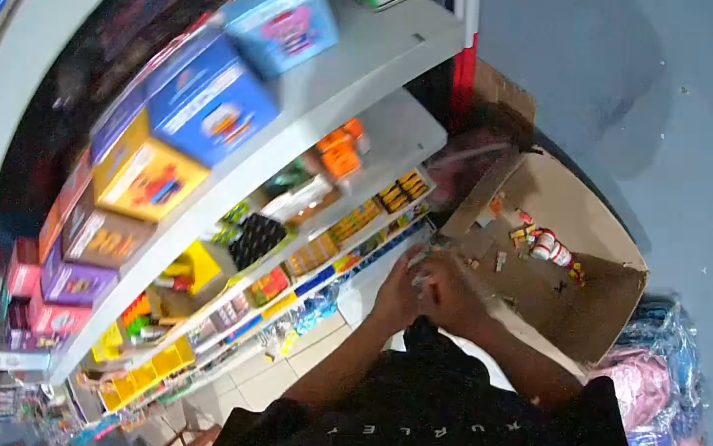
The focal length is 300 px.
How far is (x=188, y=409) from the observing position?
1.462 meters

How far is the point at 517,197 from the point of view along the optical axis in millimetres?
882

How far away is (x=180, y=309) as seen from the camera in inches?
17.77

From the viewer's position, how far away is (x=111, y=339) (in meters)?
0.415

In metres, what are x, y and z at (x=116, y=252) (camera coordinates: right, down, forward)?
(-0.242, 0.028, 0.230)

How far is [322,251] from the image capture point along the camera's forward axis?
0.782m

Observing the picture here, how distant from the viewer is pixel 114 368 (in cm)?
45.8

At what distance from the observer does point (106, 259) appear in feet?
0.731

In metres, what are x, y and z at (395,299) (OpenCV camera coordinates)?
(0.060, 0.119, 0.456)

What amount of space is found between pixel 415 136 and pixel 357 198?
14.2cm

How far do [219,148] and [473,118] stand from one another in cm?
84.0

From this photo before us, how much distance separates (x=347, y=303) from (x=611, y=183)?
3.627 ft

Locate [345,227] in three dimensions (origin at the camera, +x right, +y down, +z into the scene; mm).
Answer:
(-27, 13, 768)

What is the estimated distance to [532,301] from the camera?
2.758 ft

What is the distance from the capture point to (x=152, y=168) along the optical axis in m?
0.199

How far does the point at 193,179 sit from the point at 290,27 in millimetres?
157
